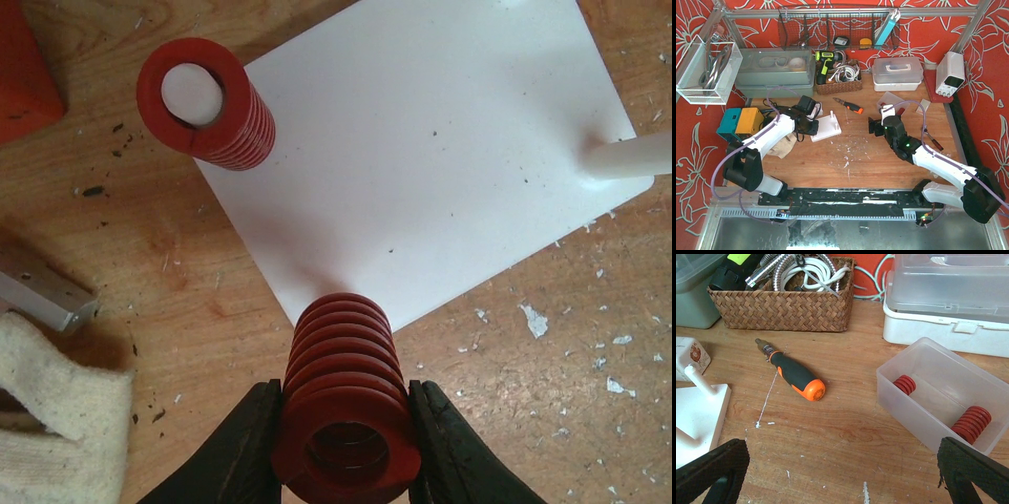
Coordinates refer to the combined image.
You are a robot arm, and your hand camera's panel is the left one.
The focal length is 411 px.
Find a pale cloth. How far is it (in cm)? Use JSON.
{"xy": [47, 410], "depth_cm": 15.4}
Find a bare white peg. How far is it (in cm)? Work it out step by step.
Location: (630, 158)
Edges: (625, 140), (630, 177)
Apparent size = √((630 − 625)² + (177 − 140)²) = 37 px
Actual size ≈ 1.3 cm
Depth = focal length × actual size / apparent size = 411 × 1.3 / 37 = 14.4 cm
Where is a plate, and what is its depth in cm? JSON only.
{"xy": [440, 158], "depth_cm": 16.2}
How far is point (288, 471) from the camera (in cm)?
8.4
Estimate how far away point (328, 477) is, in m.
0.087
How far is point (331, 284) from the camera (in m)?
0.168
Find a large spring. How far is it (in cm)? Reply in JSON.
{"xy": [340, 410], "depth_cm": 8.0}
